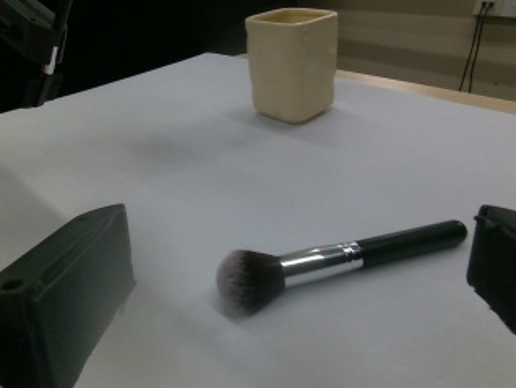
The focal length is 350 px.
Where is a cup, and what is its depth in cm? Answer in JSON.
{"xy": [292, 64], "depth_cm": 36.1}
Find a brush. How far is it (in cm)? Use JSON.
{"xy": [330, 257], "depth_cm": 21.1}
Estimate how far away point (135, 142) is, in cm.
39.4
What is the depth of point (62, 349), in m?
0.061
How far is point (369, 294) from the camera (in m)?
0.207
